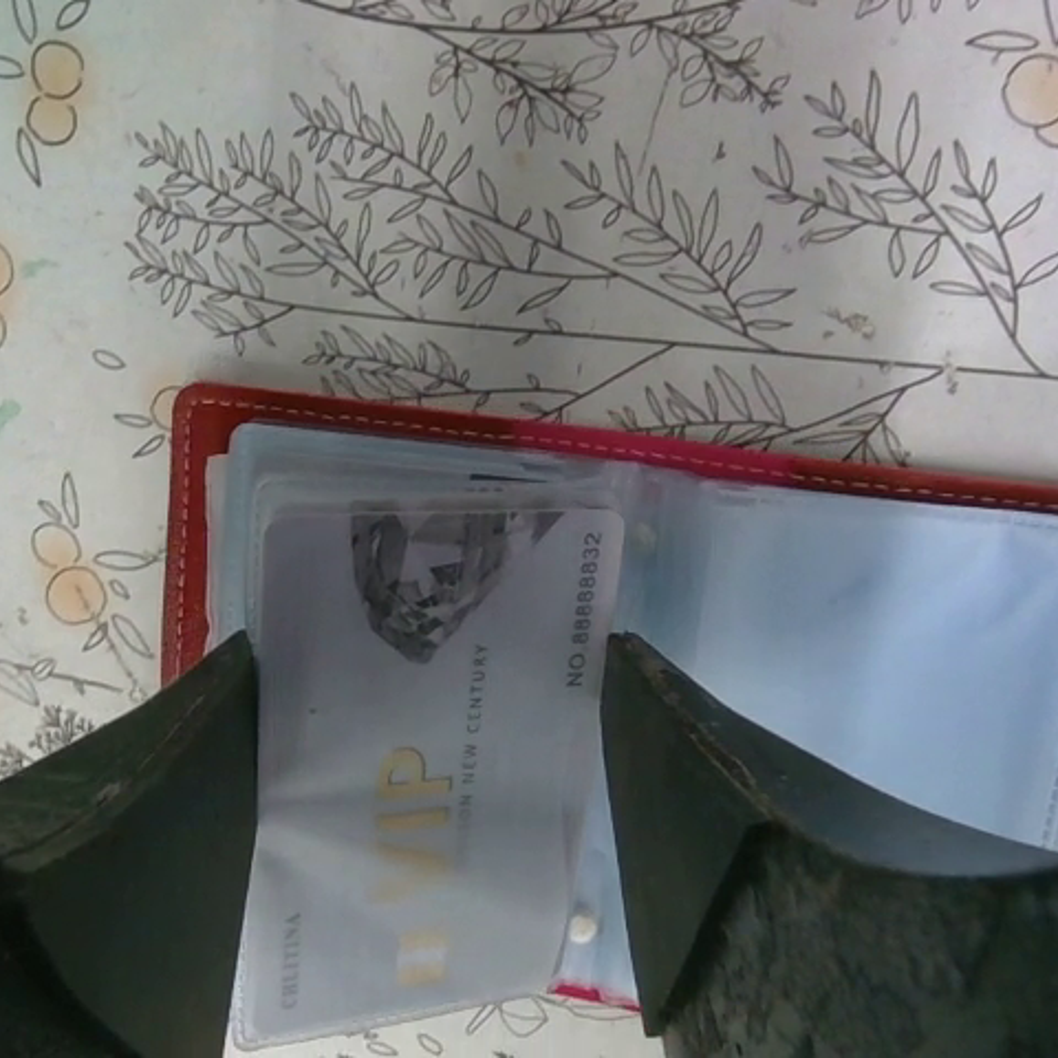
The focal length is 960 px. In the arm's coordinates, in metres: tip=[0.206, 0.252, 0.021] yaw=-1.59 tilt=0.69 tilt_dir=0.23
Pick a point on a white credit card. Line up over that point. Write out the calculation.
White credit card: at (435, 611)
Spot straight below the gripper: (436, 657)
Gap right in the picture ≈ 0.001 m
Gap up in the picture ≈ 0.008 m
Picture right, in the arm's axes = (cos(yaw), sin(yaw)) = (cos(-1.59), sin(-1.59)) = (-0.019, -1.000)
Picture up, in the arm's axes = (-sin(yaw), cos(yaw)) = (1.000, -0.019)
Move = gap right · picture right + gap up · picture up = 0.001 · (-0.019, -1.000) + 0.008 · (1.000, -0.019) = (0.008, -0.001) m
Target = tip + move = (0.206, 0.252) + (0.008, -0.001) = (0.214, 0.251) m
Distance to move = √(0.008² + (-0.001)²) = 0.008 m
Lined up before moving (within 0.02 m)? 0.008 < 0.02, so yes
